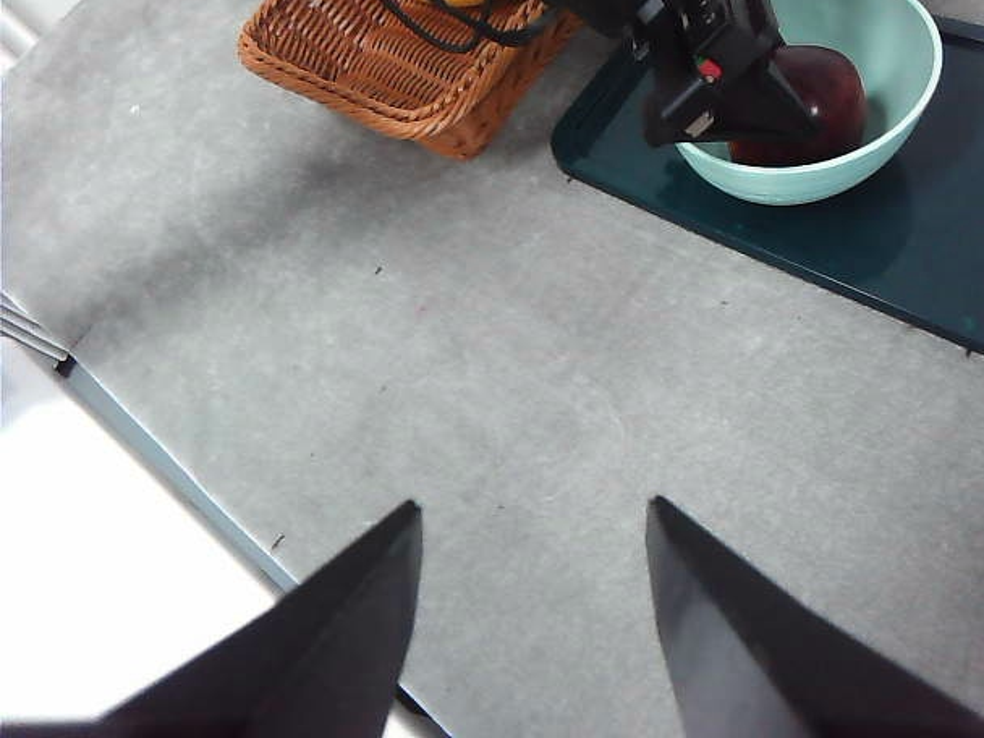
Question: Am I to the right of the bowl located at (x=907, y=28), meaning I should slide left? Yes or no?
Answer: no

Question: Need the vertical delta between the gripper's pointing axis and the plum located at (x=818, y=97) in tool coordinates.
Answer: About 58mm up.

Question: Could you work out how far sideways the hand has to go to line up with the plum located at (x=818, y=97)?
Answer: For the plum located at (x=818, y=97): 124mm to the right.

